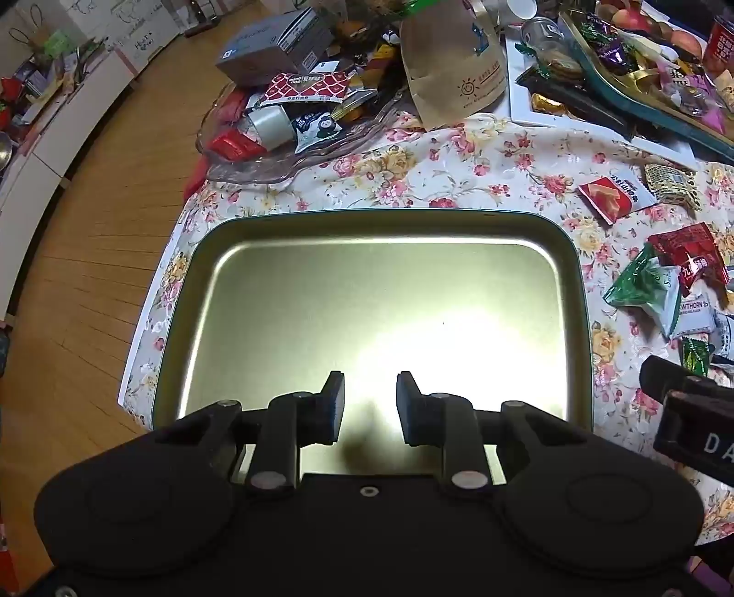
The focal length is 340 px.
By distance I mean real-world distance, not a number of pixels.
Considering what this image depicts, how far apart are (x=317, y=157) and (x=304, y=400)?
239 millimetres

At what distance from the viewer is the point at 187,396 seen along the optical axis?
243 mm

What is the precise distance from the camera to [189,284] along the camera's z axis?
26.0cm

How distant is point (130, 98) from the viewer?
124.1 cm

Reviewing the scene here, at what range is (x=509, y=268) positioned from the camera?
9.44 inches

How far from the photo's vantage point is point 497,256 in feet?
0.803

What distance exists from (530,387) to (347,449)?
13.1cm

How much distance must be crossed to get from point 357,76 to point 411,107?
71 mm

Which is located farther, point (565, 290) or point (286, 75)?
point (286, 75)

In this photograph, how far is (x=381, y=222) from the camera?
0.851 ft

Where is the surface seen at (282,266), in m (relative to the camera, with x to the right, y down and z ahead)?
(-0.073, -0.028, 0.277)

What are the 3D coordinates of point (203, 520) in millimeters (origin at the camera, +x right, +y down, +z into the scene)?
(-28, 38, 44)

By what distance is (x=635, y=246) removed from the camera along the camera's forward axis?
8.82 inches

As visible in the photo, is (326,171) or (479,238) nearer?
(479,238)

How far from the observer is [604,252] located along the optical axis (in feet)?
0.754

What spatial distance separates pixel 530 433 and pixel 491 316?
165mm

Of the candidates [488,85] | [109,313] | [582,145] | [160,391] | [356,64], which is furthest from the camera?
[109,313]

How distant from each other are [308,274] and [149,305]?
0.614 ft

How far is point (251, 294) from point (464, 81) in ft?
0.894

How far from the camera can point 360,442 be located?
21.6 centimetres

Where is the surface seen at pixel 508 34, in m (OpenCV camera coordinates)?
(0.185, -0.355, 0.329)

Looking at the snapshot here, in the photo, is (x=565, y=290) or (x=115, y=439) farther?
(x=115, y=439)

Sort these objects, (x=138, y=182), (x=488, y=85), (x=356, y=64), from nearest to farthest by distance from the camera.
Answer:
(x=488, y=85)
(x=356, y=64)
(x=138, y=182)
